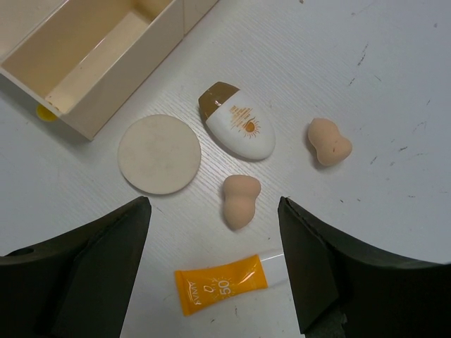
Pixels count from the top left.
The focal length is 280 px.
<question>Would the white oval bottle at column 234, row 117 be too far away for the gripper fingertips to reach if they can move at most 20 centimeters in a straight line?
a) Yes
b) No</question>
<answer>b</answer>
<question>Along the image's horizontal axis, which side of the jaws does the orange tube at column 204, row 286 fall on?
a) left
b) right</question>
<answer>a</answer>
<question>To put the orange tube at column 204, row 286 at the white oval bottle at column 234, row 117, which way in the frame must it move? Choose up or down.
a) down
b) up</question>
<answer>b</answer>
